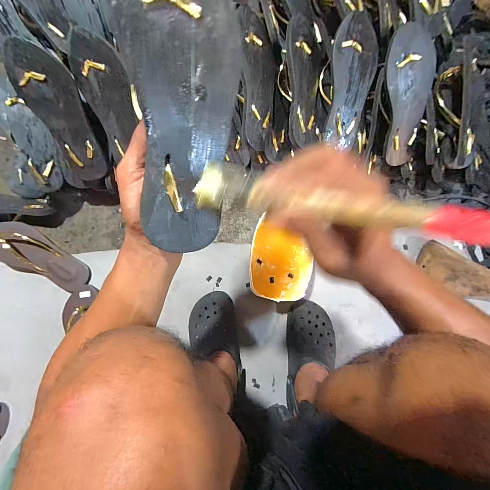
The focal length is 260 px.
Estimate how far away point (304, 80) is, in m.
0.493
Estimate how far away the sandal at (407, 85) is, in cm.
52.8
